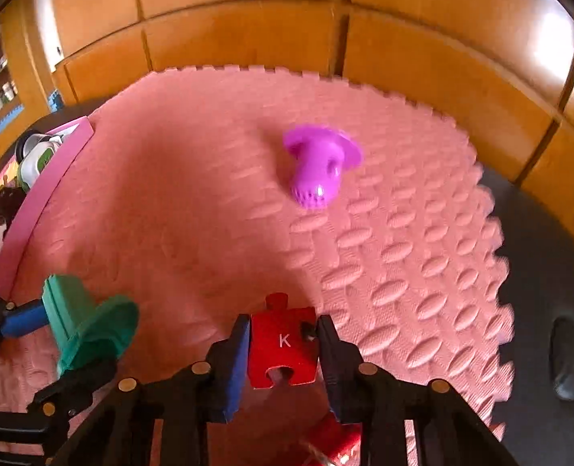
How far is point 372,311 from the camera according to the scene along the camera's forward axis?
132mm

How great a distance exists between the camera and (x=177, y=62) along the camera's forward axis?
36.8 cm

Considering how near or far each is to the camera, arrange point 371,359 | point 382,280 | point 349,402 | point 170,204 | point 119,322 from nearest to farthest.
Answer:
point 349,402
point 119,322
point 371,359
point 382,280
point 170,204

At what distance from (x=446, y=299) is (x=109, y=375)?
0.208 m

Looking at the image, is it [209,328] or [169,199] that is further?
[169,199]

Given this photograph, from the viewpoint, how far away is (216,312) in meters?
0.127

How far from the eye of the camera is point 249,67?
0.349 m

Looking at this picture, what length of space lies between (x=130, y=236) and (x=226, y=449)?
150mm

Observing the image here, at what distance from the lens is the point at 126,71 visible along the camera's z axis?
1.291 feet

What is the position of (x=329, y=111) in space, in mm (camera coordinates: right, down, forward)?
(49, -141, 259)

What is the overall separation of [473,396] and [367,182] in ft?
0.588

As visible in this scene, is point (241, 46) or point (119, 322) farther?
point (241, 46)

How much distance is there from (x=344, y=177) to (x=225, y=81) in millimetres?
254

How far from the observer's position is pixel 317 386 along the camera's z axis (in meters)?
0.107

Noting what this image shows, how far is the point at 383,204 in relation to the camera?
0.590ft

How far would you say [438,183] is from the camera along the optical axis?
0.668 feet

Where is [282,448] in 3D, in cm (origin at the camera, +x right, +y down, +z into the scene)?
(-0.2, 10.3, 8.7)

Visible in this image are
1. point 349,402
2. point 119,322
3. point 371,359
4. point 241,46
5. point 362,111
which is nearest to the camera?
point 349,402

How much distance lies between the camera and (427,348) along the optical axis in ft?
0.386

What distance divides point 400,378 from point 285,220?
12.2 cm

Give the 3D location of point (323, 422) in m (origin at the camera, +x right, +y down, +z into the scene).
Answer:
(0.016, 0.080, 0.082)

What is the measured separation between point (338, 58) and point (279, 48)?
9.3cm

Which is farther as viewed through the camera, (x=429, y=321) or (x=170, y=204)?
(x=170, y=204)
